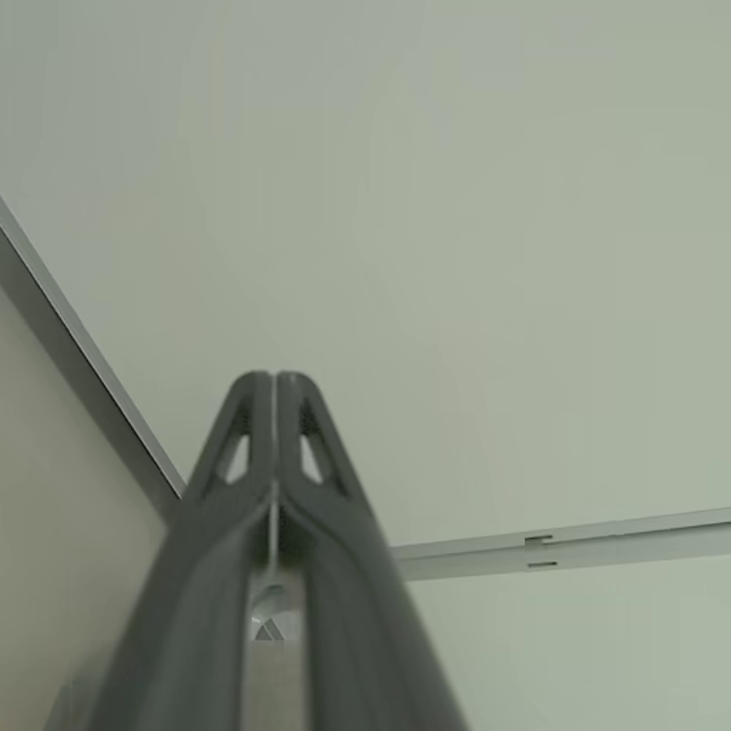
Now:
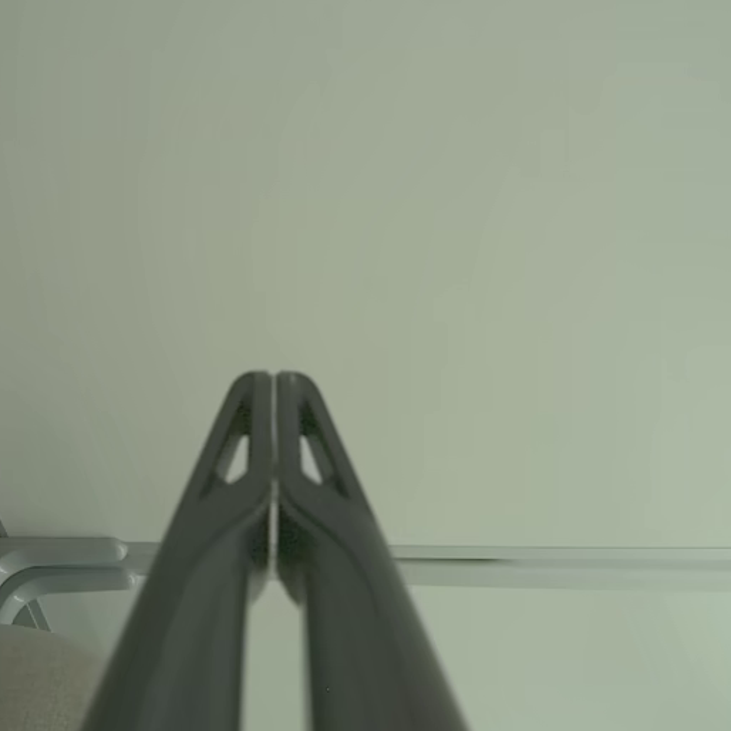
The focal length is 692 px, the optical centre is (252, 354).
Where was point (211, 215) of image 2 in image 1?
[370, 212]
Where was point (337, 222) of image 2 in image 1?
[501, 188]
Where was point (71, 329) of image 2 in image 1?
[258, 351]
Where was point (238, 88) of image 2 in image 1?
[372, 83]
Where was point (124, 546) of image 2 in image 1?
hidden
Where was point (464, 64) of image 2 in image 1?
out of view
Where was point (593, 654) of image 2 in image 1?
out of view
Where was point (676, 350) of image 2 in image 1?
out of view
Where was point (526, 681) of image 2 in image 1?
out of view
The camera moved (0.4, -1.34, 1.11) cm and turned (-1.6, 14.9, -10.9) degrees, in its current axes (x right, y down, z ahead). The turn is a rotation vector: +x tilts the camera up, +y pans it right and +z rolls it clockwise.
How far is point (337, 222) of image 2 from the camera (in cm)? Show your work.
Match in image 1: (501, 188)
Lens distortion: small
Corrected for the turn = (501, 188) rotated by (1.6, -14.9, 10.9) degrees = (340, 209)
Parallax in y = 209 - 222 = -13 px
Pixels from centre = 209 - 354 = -145 px
Depth = (focal length · move down - pixels from centre · move ahead) / parallax = (692 · (-1.34) - (-145) · 1.11) / (-13) = (-927.28 - (-160.95)) / (-13) = -766.33 / (-13) = 58.9 cm
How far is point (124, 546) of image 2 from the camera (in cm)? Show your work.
Match in image 1: hidden, so can't triangulate
Depth by eye ≈ 87.8 cm
